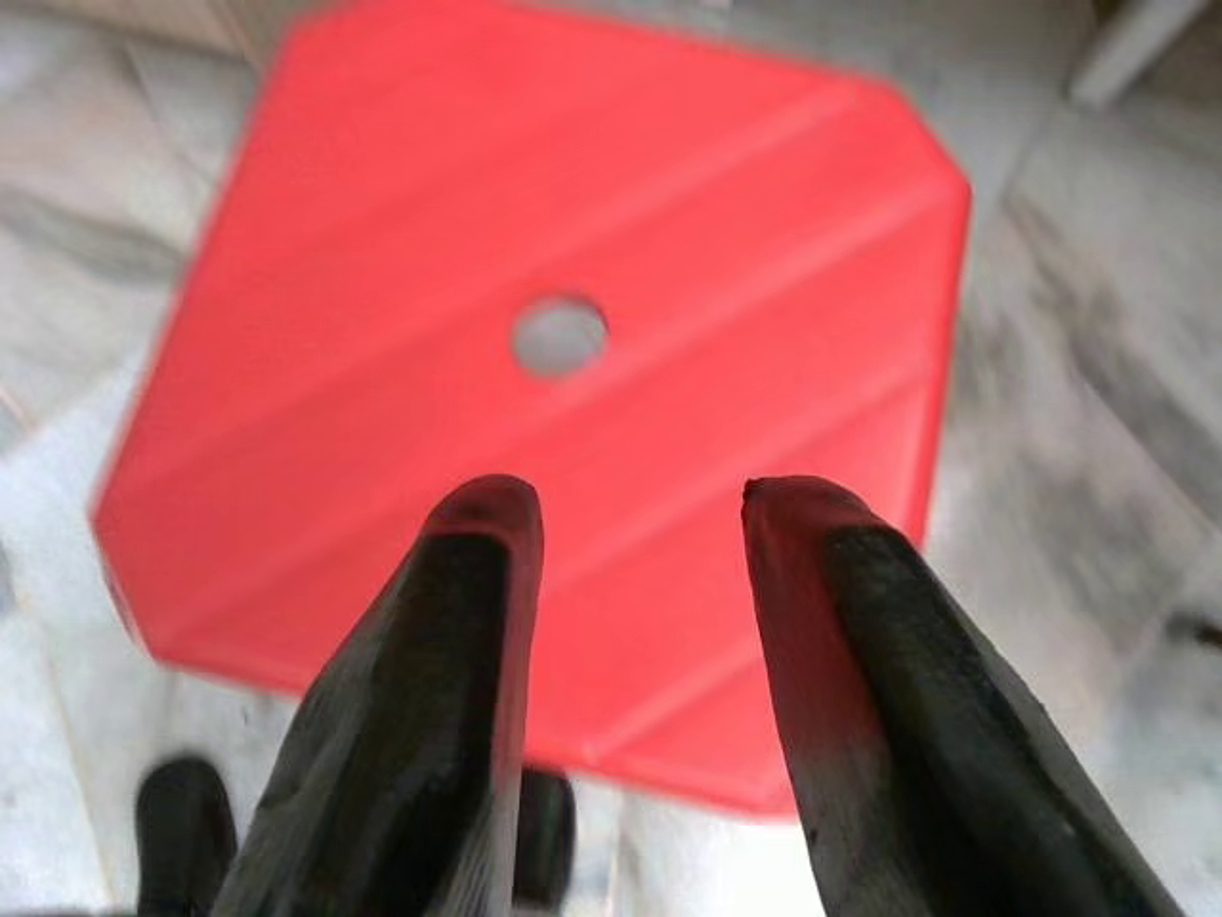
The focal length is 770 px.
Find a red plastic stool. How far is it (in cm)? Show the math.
Position in the image: (554, 327)
Endpoints: (189, 280), (929, 482)
Apparent span = √((929 - 189)² + (482 - 280)²) = 767 px
True span ≈ 26.4 cm
Depth = focal length × true span / apparent span = 770 × 26.4 / 767 = 26.5 cm
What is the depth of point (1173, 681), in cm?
66.2
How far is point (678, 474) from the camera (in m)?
0.250
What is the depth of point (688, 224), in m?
0.273
